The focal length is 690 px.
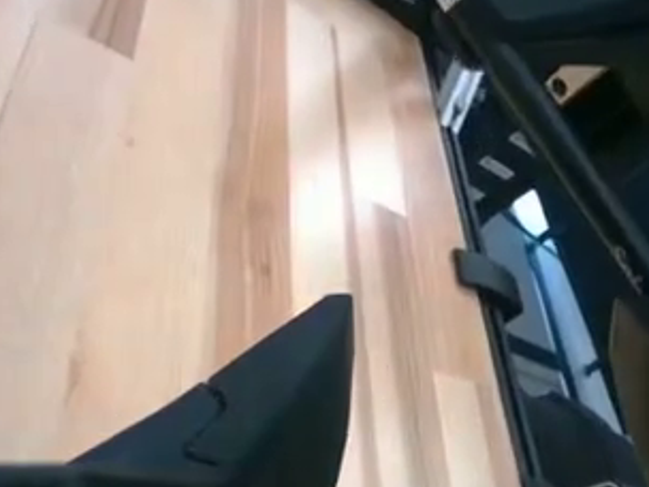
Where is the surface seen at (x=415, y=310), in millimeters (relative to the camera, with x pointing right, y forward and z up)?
(51, 381, -37)

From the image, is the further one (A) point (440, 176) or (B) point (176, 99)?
(A) point (440, 176)

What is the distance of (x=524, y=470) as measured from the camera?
0.363m

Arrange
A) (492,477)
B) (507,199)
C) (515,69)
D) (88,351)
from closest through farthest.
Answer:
(515,69) < (88,351) < (492,477) < (507,199)

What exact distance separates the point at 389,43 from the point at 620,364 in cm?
48.2

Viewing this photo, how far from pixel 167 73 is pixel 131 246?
0.358ft

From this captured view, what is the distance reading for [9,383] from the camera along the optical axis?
0.231m

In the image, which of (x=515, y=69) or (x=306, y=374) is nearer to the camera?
(x=306, y=374)

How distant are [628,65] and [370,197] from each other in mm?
279

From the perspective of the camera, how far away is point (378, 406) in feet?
1.067

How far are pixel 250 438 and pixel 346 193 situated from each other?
0.338m

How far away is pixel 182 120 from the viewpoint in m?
0.345

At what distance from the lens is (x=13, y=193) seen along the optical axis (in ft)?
0.877

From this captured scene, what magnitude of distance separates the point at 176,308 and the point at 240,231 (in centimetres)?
5.8

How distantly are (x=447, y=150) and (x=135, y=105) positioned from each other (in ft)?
0.835

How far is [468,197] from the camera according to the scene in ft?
1.623

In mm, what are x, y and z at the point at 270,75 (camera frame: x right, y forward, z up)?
(-31, 413, 99)

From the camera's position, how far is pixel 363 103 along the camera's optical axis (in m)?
0.469

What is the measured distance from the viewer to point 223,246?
318 millimetres

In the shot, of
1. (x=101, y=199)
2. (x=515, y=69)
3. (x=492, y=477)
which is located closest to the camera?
(x=515, y=69)

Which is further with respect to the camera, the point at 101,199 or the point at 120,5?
the point at 120,5

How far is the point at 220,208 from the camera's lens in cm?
32.9

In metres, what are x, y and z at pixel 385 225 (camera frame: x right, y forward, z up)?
(0.037, 0.406, 0.011)
